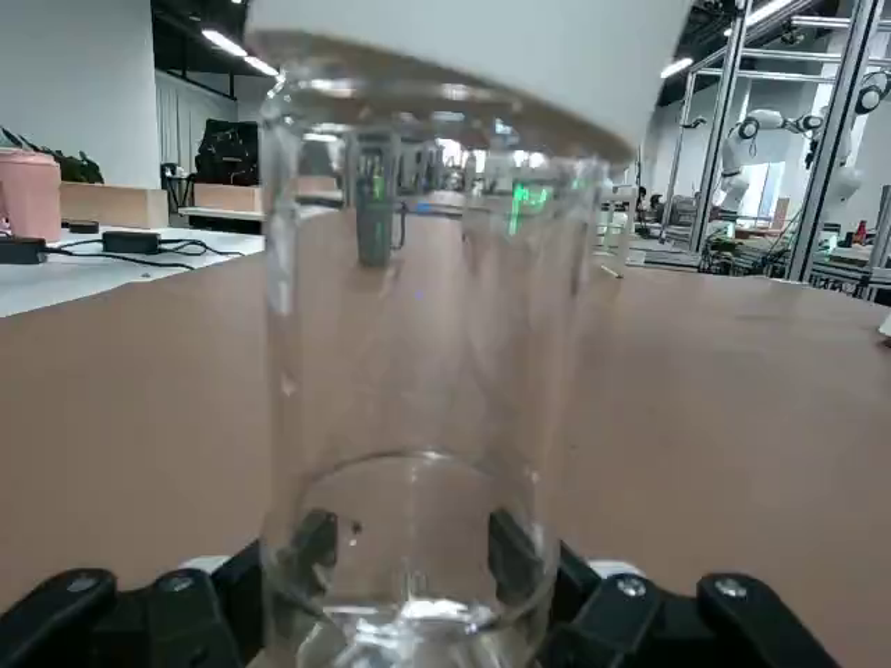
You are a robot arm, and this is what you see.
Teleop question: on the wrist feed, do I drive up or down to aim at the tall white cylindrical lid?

Up.

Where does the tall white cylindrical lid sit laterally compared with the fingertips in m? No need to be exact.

0.03 metres right.

